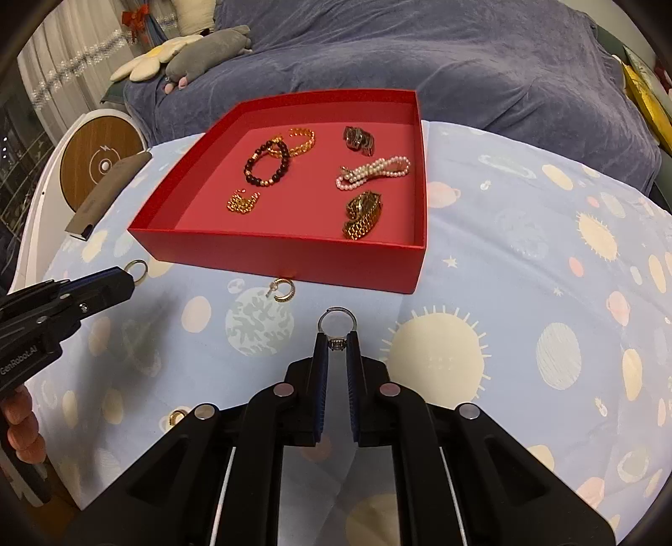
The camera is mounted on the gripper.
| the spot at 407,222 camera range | 19 centimeters. |
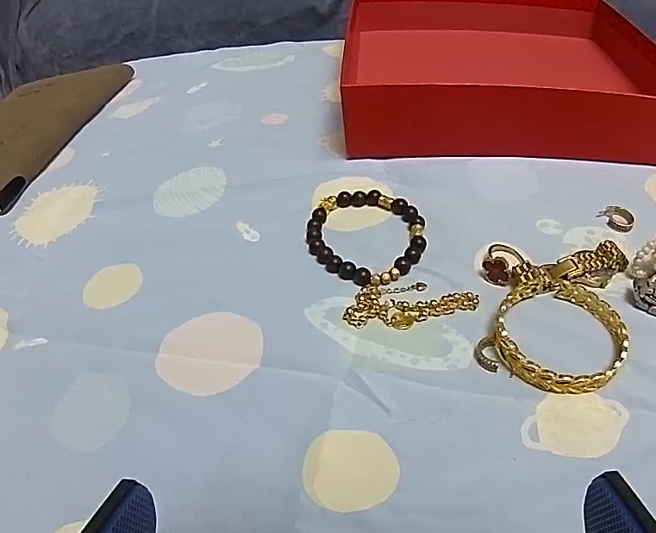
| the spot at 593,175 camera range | 29 centimeters. |
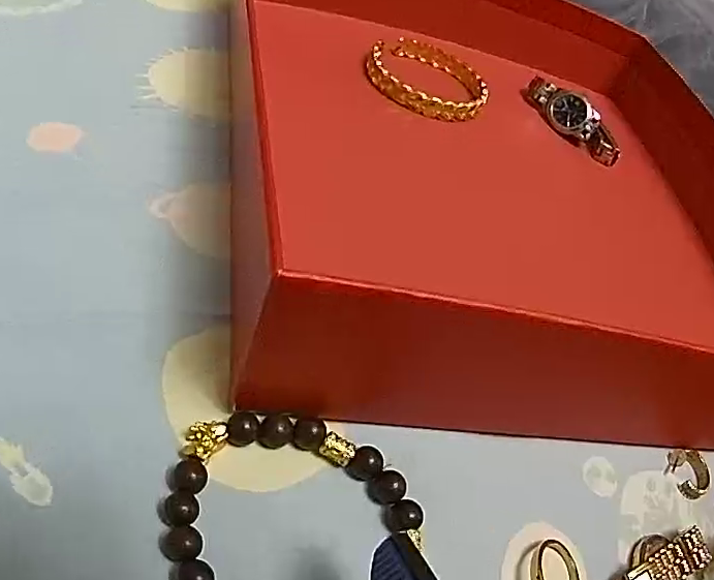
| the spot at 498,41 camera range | 34 centimeters. |
